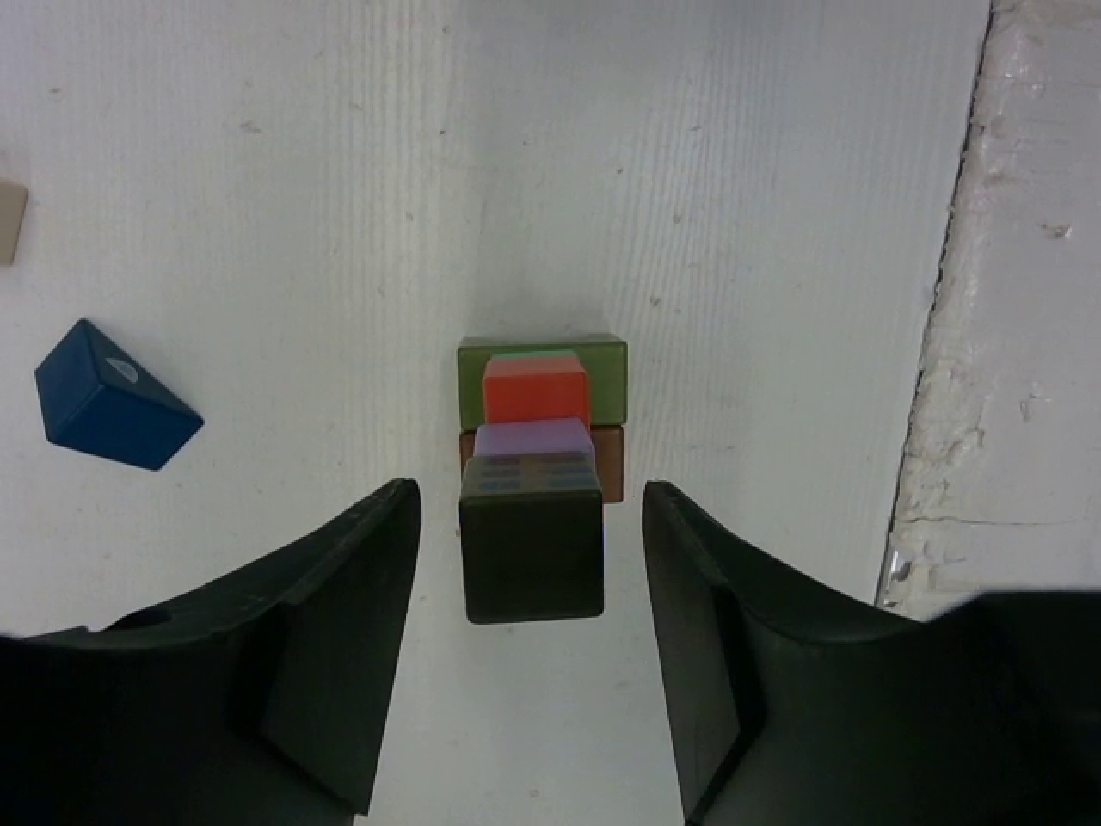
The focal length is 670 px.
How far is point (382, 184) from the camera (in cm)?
24.4
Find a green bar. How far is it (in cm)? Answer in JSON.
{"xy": [602, 351], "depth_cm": 23.4}
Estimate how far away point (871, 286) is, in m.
0.265
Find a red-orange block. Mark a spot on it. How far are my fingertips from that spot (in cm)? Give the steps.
Where the fingertips would meet: pixel (524, 529), depth ≈ 14.8 cm
Red-orange block: pixel (537, 388), depth ≈ 18.8 cm
Ahead = object depth − fingertip depth = 18.8 − 14.8 = 4.0 cm
Right of the fingertips ≈ 0.2 cm
Down from the fingertips ≈ -3.3 cm
Straight-line distance = √(ahead² + right² + down²) = √(4.0² + 0.2² + (-3.3)²) = 5.2 cm
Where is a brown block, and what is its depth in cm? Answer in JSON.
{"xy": [606, 437], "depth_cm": 24.1}
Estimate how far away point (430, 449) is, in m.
0.269
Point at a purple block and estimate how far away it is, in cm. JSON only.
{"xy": [553, 434], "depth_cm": 16.8}
